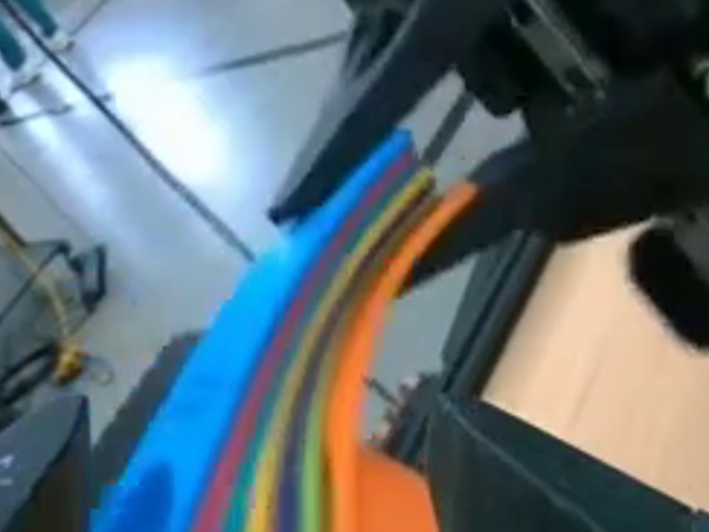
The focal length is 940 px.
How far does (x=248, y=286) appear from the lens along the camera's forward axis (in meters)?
0.171

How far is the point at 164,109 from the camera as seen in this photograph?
4.056 m

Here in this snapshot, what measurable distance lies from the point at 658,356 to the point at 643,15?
36.9 cm

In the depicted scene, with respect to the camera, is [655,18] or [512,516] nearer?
[512,516]

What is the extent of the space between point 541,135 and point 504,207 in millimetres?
22

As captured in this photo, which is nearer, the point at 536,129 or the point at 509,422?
the point at 509,422

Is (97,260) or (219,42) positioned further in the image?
(219,42)

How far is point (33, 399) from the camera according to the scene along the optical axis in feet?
8.814

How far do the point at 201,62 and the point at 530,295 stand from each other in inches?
150.37

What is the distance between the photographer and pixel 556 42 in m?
0.217

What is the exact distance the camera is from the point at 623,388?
547 millimetres

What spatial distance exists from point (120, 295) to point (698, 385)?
104.15 inches

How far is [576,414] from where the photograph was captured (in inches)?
21.59

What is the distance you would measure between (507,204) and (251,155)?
3.108 meters

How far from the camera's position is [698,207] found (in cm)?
22.0

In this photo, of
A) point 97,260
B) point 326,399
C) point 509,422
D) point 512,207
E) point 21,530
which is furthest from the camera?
point 97,260

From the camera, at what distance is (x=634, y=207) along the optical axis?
218 mm

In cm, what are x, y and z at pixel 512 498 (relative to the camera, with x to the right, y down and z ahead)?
(1.3, 2.0, 8.6)

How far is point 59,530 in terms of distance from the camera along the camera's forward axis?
0.072 m

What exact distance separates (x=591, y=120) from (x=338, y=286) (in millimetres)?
72

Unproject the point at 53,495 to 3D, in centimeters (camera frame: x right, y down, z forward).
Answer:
(-2.5, 1.9, 7.4)

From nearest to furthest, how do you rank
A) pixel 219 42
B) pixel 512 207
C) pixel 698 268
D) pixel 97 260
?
pixel 512 207
pixel 698 268
pixel 97 260
pixel 219 42

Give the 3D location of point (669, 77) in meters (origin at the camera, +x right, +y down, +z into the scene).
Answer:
(0.063, -0.039, 0.206)
